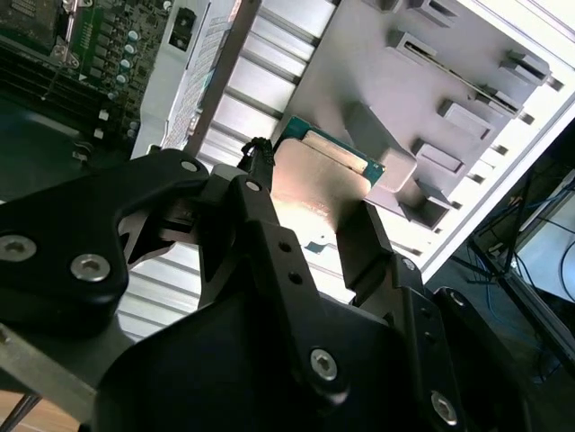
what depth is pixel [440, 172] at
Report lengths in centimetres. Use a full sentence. The scene depth at pixel [440, 172] is 40.5 cm.
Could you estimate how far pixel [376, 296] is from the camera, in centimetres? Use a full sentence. In camera coordinates, pixel [376, 296] has a depth of 11.6 cm.
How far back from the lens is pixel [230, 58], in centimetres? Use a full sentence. Pixel [230, 58] has a depth from the camera of 33.0 cm.
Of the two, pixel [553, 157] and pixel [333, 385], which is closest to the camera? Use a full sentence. Out of pixel [553, 157] and pixel [333, 385], closest to the camera is pixel [333, 385].
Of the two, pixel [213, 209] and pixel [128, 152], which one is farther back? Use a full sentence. Comparing pixel [128, 152] and pixel [213, 209], the more distant object is pixel [128, 152].
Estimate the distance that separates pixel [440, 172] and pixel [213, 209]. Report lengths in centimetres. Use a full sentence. The distance of pixel [440, 172] from pixel [213, 209] is about 35.9 cm.
